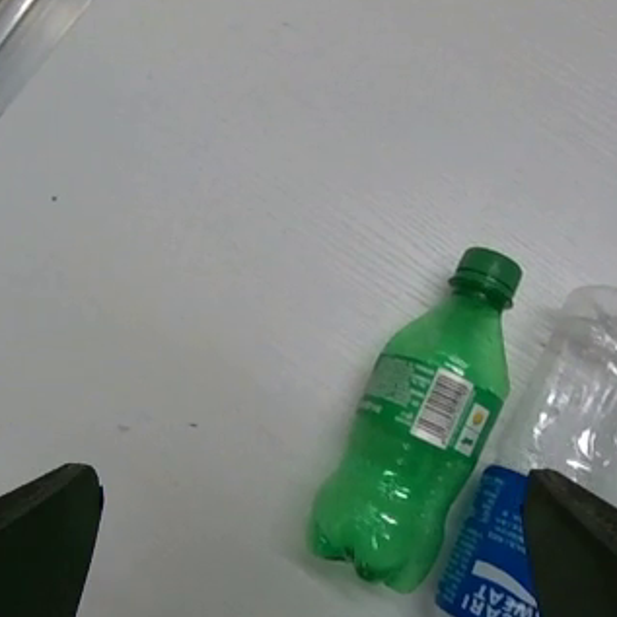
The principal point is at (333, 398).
What is the camera-relative position of the green bottle, in m, with the axes x right, y down, z forward?
(0.044, -0.004, 0.324)
Determine the vector, in m, from the camera's origin to the blue label, with components along x right, y down, z forward.
(0.066, 0.079, 0.324)
